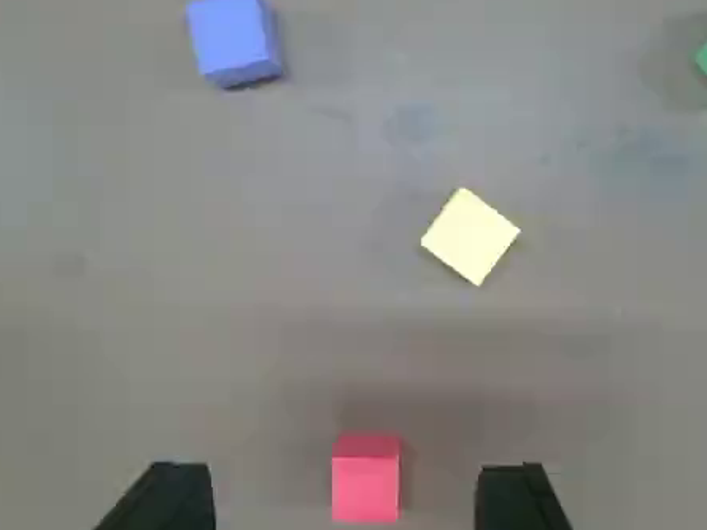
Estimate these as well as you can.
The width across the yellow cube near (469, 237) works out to 6.1 cm.
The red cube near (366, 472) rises 6.1 cm from the table.
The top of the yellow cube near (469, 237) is 5.8 cm above the table.
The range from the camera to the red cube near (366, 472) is 54.4 cm.
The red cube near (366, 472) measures 5.9 cm across.
